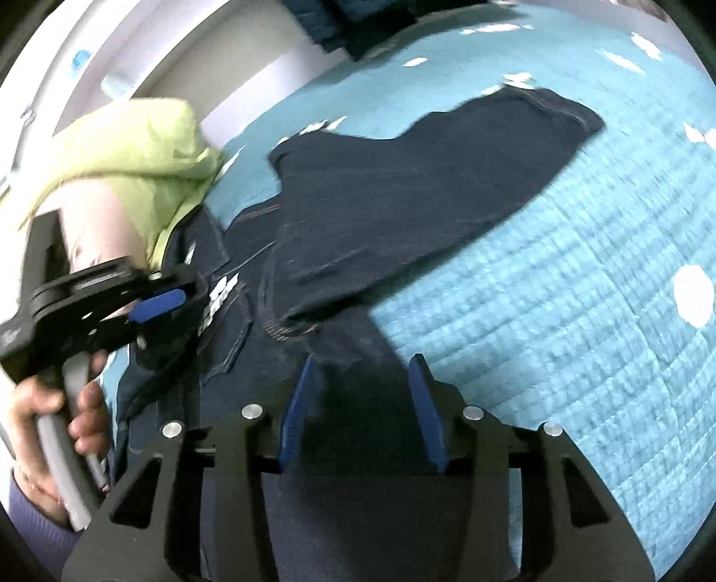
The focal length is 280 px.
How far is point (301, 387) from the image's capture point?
0.093m

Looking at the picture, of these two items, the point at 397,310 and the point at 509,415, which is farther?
the point at 397,310

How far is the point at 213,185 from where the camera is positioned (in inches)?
22.58

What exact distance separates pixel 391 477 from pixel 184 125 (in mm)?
709

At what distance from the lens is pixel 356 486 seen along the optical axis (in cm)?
12.2

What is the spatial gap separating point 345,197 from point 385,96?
288mm

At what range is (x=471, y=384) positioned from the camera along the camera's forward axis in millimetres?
129

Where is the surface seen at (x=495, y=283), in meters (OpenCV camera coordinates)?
(0.080, -0.006, 0.147)

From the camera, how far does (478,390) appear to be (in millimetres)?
125

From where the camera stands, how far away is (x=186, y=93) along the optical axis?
0.596 metres

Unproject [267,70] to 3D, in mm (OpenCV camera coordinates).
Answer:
(-284, -701, 633)

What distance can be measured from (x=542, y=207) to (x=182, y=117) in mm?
698

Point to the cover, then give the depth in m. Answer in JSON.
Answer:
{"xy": [560, 314], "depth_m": 0.119}

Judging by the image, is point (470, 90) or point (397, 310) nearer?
point (397, 310)

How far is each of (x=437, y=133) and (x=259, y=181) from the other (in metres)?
0.304

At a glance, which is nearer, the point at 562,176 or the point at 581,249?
the point at 581,249

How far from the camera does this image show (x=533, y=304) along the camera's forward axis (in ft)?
0.425

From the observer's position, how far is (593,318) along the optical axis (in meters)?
0.107
